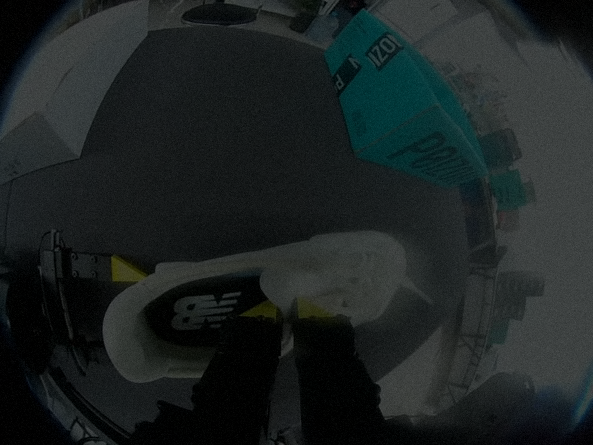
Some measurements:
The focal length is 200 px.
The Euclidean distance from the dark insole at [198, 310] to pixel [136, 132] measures 207 millimetres.
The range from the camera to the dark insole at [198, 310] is 128 millimetres.
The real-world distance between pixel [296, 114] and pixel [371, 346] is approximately 367 millimetres.
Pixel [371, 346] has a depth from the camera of 244 millimetres.
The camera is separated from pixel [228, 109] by 208 millimetres.
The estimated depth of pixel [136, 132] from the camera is 156 millimetres.
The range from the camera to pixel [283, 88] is 249 millimetres.
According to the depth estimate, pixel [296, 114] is 248 millimetres from the camera.
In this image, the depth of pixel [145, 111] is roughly 161 millimetres.
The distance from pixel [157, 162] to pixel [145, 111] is 83 millimetres.
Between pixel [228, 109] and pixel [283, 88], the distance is 103 millimetres.
